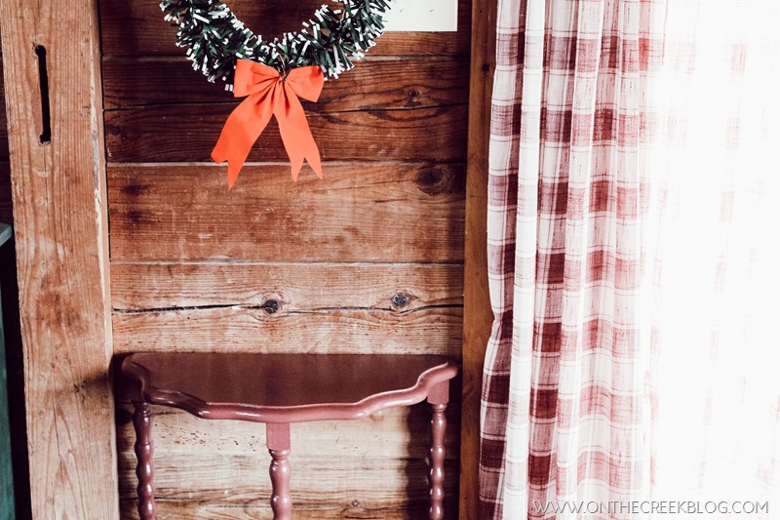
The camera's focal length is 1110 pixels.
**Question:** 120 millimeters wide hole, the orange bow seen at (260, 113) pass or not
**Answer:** No

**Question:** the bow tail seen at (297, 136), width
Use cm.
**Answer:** I'd say 5.0 centimeters.

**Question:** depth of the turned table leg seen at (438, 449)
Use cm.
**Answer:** That's 203.8 centimeters.

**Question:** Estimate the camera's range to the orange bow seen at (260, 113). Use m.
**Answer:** The orange bow seen at (260, 113) sits about 1.882 meters away.

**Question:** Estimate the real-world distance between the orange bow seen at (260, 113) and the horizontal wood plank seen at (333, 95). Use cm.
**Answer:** About 17.1 centimeters apart.

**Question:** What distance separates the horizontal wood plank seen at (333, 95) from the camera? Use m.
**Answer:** Roughly 1.995 meters.

